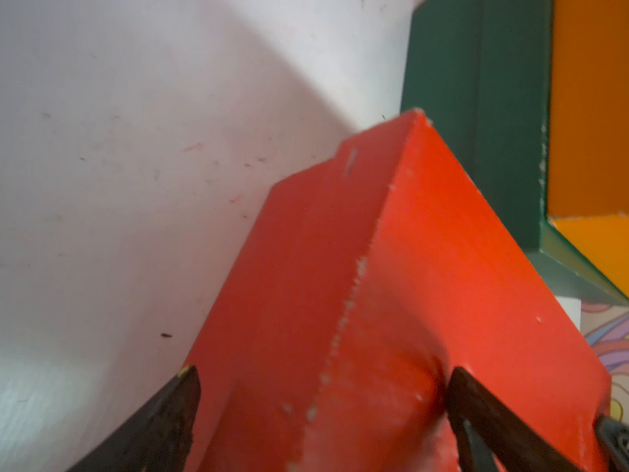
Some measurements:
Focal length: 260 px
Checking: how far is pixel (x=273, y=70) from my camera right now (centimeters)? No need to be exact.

I'd estimate 18 centimeters.

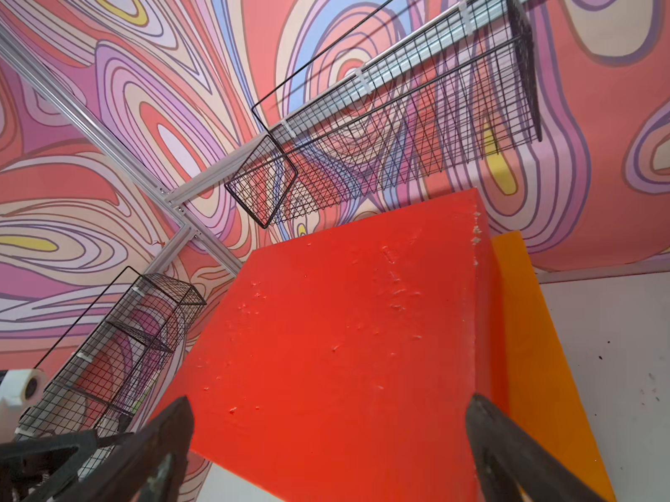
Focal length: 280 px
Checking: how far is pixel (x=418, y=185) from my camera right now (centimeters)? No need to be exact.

I'd estimate 52 centimeters.

